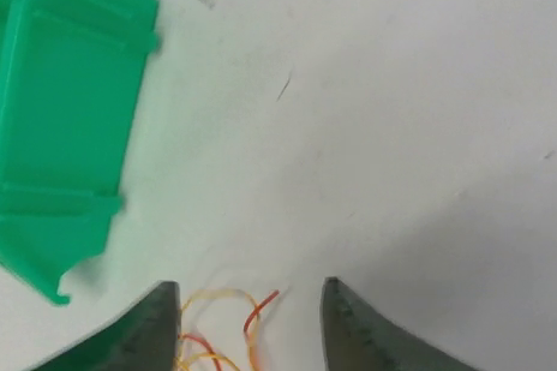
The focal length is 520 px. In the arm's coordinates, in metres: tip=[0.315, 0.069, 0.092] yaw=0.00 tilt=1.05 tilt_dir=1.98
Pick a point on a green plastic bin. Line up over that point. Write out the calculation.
Green plastic bin: pixel (27, 42)
Going straight down, the gripper lands at: (352, 269)
Error right in the picture ≈ -0.117 m
Error up in the picture ≈ 0.098 m
Picture right, in the arm's axes = (cos(yaw), sin(yaw)) = (cos(0.00), sin(0.00)) = (1.000, 0.000)
Picture up, in the arm's axes = (-sin(yaw), cos(yaw)) = (0.000, 1.000)
Move = error right × picture right + error up × picture up = -0.117 × (1.000, 0.000) + 0.098 × (0.000, 1.000) = (-0.117, 0.098) m
Target = tip + move = (0.315, 0.069) + (-0.117, 0.098) = (0.198, 0.167) m
Distance to move = √((-0.117)² + 0.098²) = 0.153 m
Lined up before moving (within 0.02 m)? 0.153 ≥ 0.02, so no
